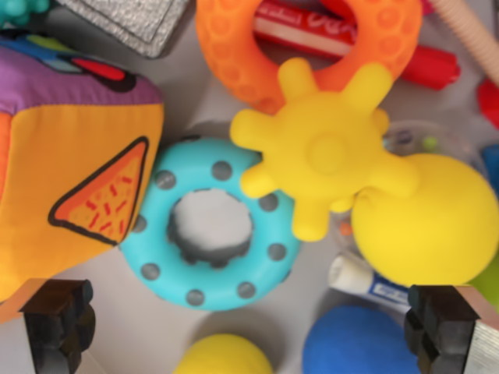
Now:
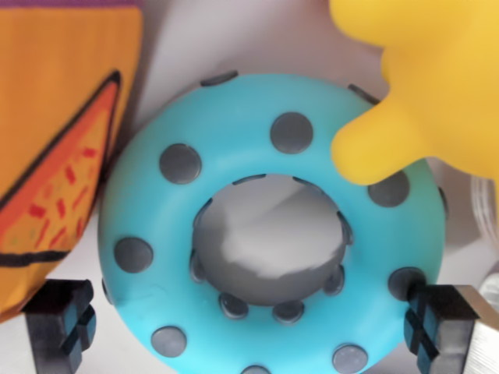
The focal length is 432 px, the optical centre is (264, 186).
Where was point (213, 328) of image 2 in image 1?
[175, 267]
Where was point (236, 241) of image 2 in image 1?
[194, 222]
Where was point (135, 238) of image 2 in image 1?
[138, 215]
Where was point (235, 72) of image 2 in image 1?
[198, 136]
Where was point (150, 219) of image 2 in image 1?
[147, 206]
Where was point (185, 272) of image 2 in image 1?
[162, 236]
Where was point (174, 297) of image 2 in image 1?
[155, 248]
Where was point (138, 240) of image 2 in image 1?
[139, 216]
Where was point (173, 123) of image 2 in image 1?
[163, 159]
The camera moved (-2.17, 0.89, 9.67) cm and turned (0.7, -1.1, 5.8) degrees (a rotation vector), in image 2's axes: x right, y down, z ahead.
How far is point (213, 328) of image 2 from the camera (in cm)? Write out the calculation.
Same point in image 1: (175, 267)
Lens distortion: small
Without the rotation = (175, 267) rotated by (-0.7, 1.1, -5.8) degrees = (192, 280)
Shift in y = 280 - 328 = -48 px
Pixels from centre = 280 - 186 = 94 px
Depth = (focal length × move down - pixels from centre × move ahead) / shift = (432 × 0.89 - 94 × 9.67) / (-48) = (384.48 - 908.98) / (-48) = -524.5 / (-48) = 10.9 cm
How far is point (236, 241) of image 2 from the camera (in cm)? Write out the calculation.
Same point in image 1: (194, 222)
Lens distortion: small
Without the rotation = (194, 222) rotated by (-0.7, 1.1, -5.8) degrees = (207, 234)
Shift in x = 207 - 236 = -29 px
Pixels from centre = 207 - 264 = -57 px
Depth = (focal length × move right - pixels from centre × move ahead) / shift = (432 × (-2.17) - (-57) × 9.67) / (-29) = (-937.44 - (-551.19)) / (-29) = -386.25 / (-29) = 13.3 cm
